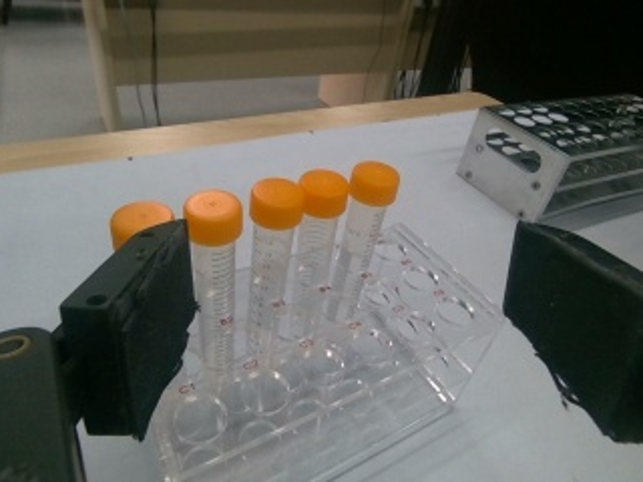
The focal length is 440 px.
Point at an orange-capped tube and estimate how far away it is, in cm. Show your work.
Pixel: (141, 215)
Edge pixels: (111, 232), (161, 205)
Size in the image = √((161 − 111)² + (232 − 205)²) = 57 px
Physical size ≈ 1.8 cm
Depth = focal length × physical size / size in the image = 440 × 1.8 / 57 = 13.9 cm
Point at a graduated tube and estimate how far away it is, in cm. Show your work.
Pixel: (374, 179)
Edge pixels: (340, 319), (379, 163)
Size in the image = √((379 − 340)² + (319 − 163)²) = 161 px
Physical size ≈ 7.0 cm
Depth = focal length × physical size / size in the image = 440 × 7.0 / 161 = 19.1 cm
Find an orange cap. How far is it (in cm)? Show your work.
Pixel: (211, 205)
Edge pixels: (185, 218), (242, 218)
Size in the image = 242 − 185 = 57 px
Physical size ≈ 1.9 cm
Depth = focal length × physical size / size in the image = 440 × 1.9 / 57 = 14.7 cm
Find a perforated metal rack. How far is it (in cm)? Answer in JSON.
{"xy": [561, 155], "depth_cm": 35.2}
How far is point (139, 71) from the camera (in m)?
1.438
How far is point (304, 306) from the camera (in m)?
0.194
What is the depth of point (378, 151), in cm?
48.1
